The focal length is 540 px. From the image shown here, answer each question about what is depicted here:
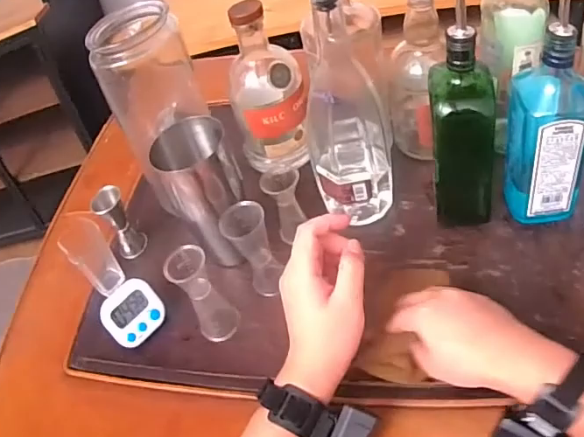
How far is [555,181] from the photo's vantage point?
0.51 metres

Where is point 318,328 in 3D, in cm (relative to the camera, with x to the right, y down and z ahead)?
(1.9, 8.8, 42.7)

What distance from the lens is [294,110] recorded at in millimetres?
635

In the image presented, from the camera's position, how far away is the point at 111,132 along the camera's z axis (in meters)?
0.85

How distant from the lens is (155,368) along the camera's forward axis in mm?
587

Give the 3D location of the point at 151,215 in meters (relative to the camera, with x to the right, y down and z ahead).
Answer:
(-0.197, -0.004, 0.736)

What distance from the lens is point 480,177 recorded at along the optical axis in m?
0.53

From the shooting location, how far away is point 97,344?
607 mm

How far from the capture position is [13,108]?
5.150ft

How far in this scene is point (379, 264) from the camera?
580 mm

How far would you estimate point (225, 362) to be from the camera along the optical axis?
605 millimetres
